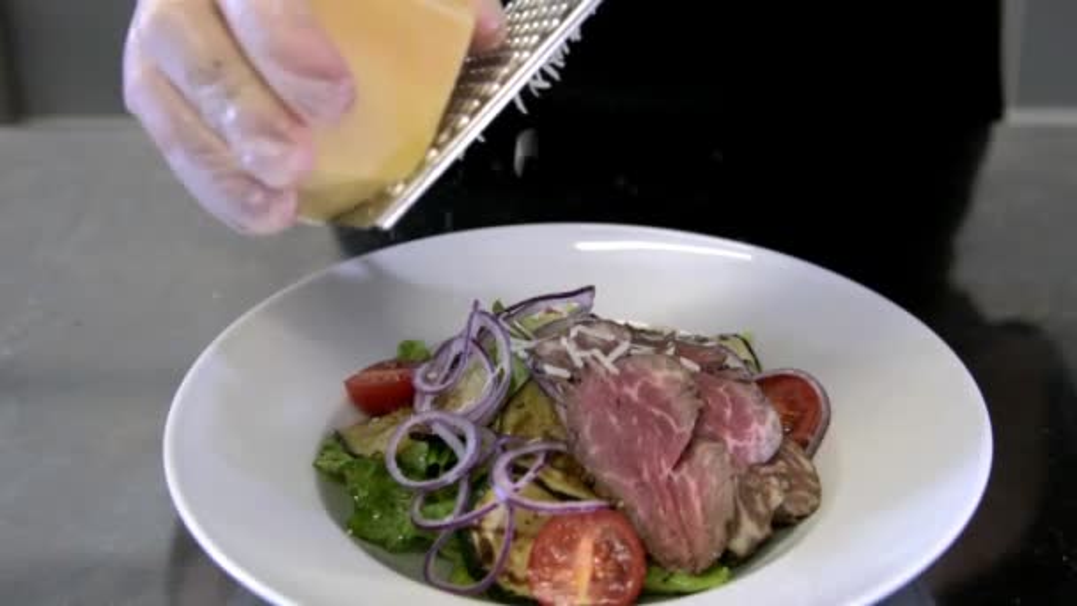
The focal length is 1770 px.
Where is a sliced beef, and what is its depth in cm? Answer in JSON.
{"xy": [654, 456], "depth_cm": 55.7}
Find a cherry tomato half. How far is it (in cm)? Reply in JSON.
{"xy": [796, 406], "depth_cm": 60.7}
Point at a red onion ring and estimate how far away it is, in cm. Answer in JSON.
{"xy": [473, 514], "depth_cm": 55.0}
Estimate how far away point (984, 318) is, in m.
0.714
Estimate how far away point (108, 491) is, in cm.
60.6
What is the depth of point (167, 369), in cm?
68.6
